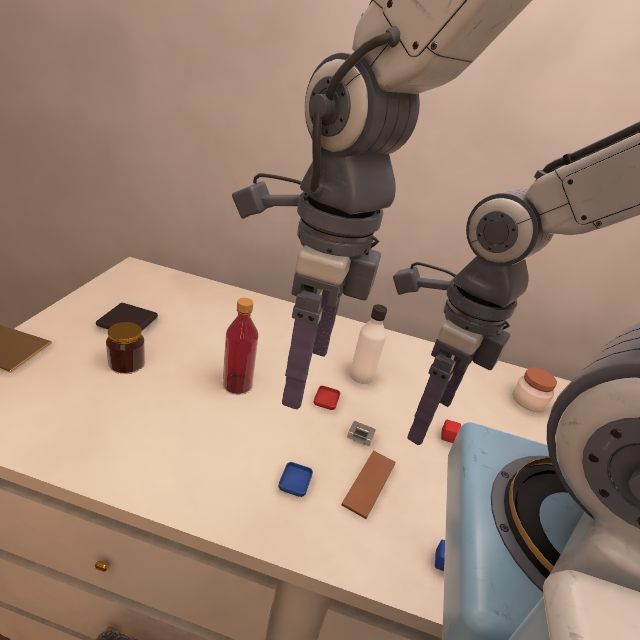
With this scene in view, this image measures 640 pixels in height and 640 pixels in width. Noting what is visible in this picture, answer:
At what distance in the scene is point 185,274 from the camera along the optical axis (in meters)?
1.434

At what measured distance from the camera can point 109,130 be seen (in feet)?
5.157

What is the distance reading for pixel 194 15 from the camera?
1334 mm

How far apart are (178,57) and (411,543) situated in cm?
143.4

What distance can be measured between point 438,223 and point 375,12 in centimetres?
120.9

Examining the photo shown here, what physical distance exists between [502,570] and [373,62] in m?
0.323

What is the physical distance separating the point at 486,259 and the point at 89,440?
0.769 m

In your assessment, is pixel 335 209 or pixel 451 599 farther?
pixel 335 209

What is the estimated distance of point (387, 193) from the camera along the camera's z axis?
0.363 meters

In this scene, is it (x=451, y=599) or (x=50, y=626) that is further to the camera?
(x=50, y=626)

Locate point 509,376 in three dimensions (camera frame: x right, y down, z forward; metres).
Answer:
(0.511, 0.152, 1.263)

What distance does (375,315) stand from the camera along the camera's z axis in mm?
1046

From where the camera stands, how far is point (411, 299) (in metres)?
1.593

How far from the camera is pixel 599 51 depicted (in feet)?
3.755

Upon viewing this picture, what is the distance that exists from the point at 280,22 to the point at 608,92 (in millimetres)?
877

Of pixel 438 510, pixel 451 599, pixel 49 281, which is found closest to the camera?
pixel 451 599

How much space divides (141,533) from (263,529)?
0.214 meters

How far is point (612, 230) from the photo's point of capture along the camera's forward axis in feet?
4.368

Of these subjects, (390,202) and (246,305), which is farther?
(246,305)

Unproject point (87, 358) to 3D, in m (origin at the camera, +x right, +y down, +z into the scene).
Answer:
(-0.519, 0.086, 1.046)

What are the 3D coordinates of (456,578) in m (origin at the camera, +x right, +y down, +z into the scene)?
(0.084, 0.158, 0.287)

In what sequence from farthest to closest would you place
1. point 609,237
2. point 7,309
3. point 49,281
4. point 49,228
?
point 7,309, point 49,281, point 49,228, point 609,237

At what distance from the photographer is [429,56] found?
0.273m
